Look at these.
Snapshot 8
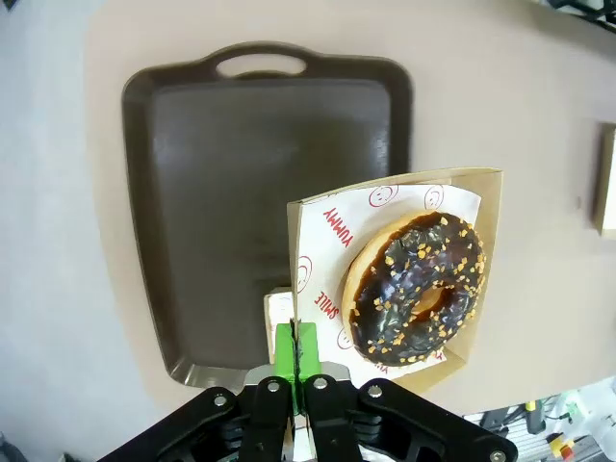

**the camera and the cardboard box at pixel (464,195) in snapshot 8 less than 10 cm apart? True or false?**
false

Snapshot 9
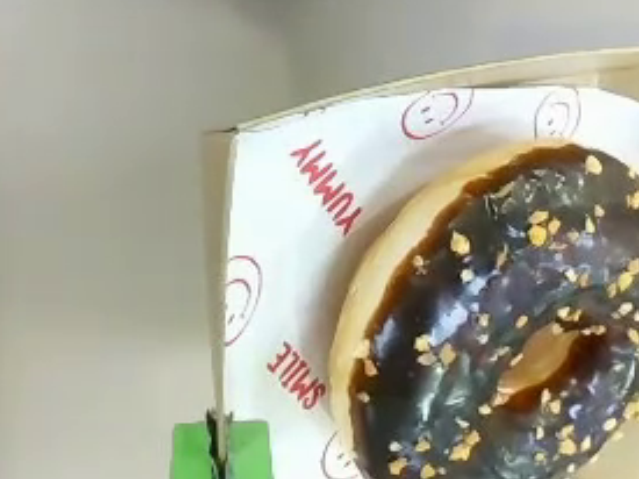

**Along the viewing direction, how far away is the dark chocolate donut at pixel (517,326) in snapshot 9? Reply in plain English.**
It's 15.6 cm away.

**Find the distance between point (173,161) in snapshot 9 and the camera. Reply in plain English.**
Looks like 35.5 cm.

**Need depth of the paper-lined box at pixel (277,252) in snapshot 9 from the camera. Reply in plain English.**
Around 15.0 cm.

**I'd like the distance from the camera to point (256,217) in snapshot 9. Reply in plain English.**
About 14.6 cm.

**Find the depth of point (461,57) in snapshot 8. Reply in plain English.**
Approximately 31.0 cm.

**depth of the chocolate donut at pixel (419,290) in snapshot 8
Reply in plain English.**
It's about 15.5 cm away.

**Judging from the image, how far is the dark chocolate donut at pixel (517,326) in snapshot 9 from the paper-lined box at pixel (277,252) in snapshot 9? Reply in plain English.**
Estimated: 4.8 cm.

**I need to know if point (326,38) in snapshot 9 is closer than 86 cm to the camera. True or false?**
true

